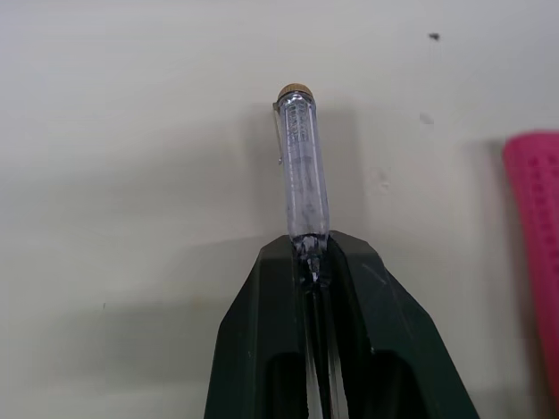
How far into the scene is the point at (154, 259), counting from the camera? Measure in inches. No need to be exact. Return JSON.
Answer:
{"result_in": 4}
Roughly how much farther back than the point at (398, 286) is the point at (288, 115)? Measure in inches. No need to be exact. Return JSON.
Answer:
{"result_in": 1}
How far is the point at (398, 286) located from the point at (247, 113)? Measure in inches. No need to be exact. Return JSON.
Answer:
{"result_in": 3}
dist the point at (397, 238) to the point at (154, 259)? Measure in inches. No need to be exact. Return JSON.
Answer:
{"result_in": 3}
